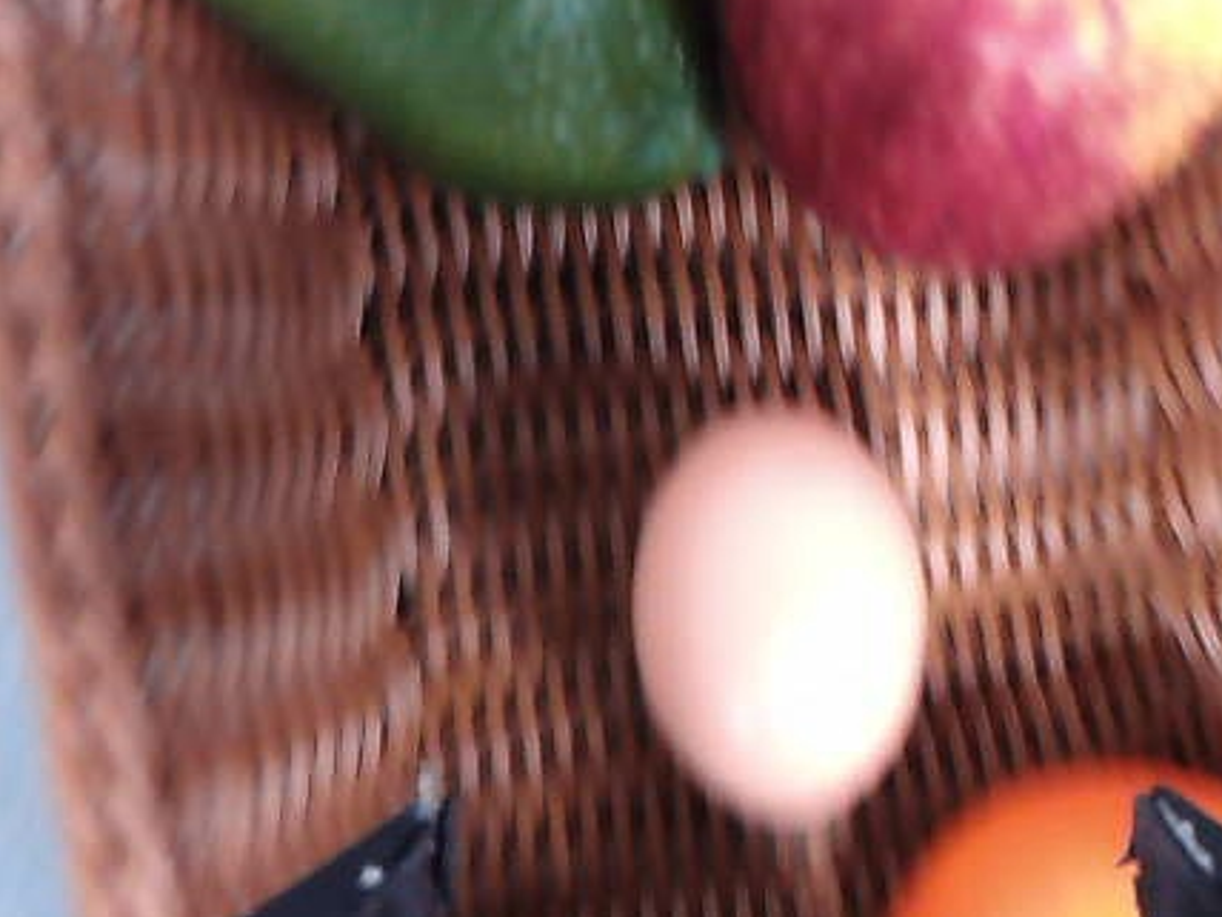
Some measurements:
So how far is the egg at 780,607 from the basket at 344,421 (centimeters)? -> 7.8cm
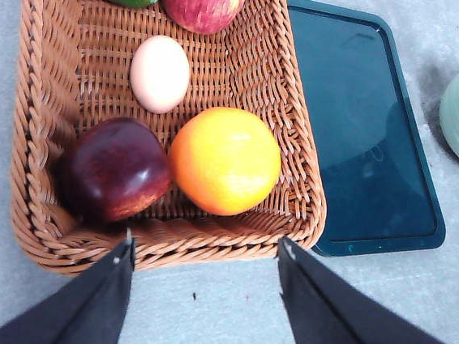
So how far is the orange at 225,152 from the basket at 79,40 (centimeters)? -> 15.4cm
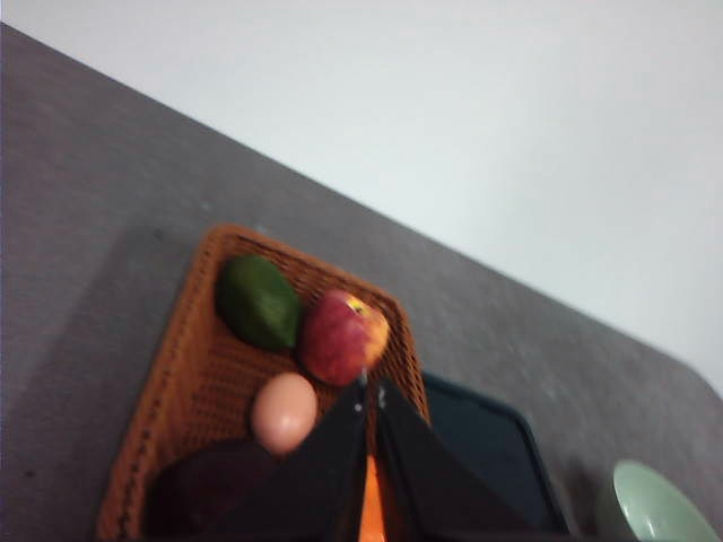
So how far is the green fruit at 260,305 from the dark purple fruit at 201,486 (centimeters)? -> 16.3cm
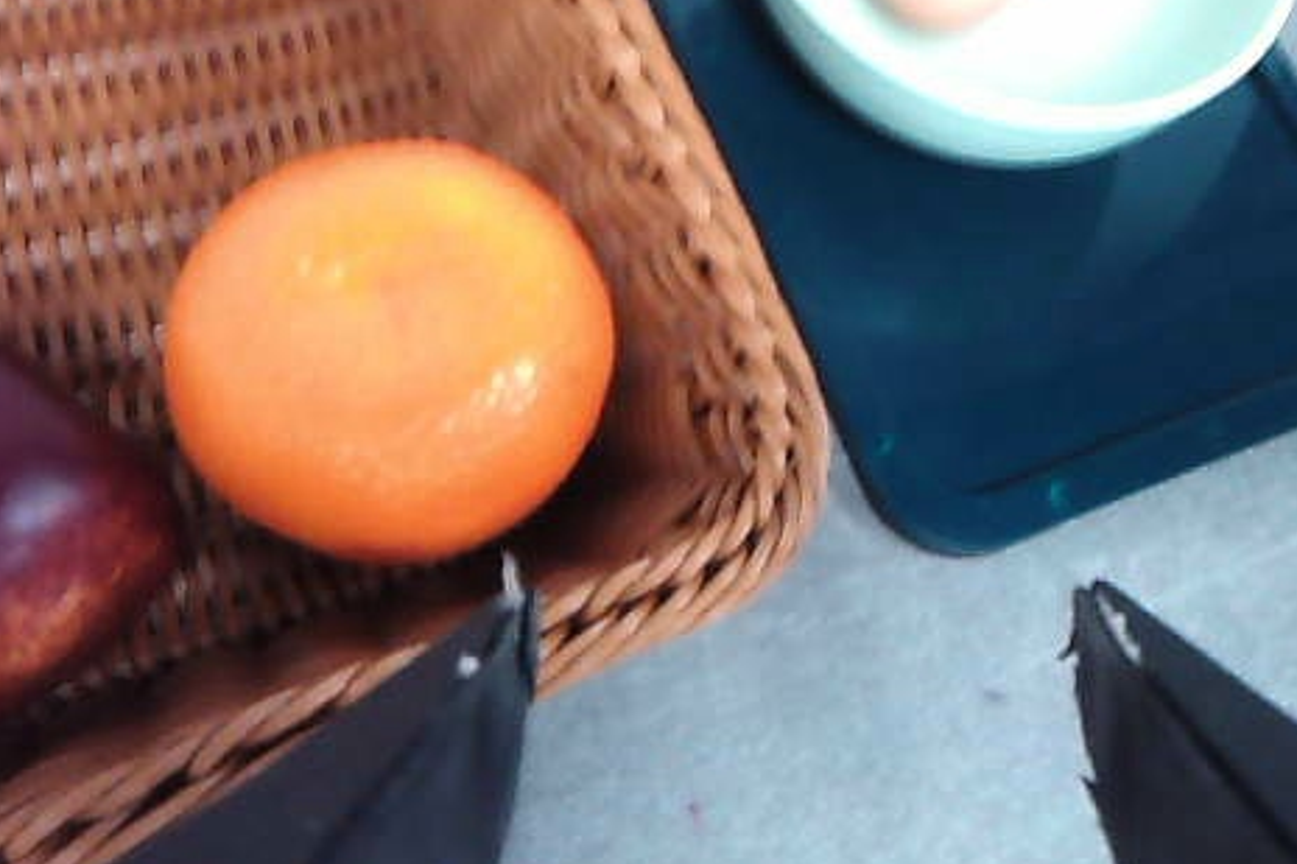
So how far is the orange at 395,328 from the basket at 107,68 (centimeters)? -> 12.7cm
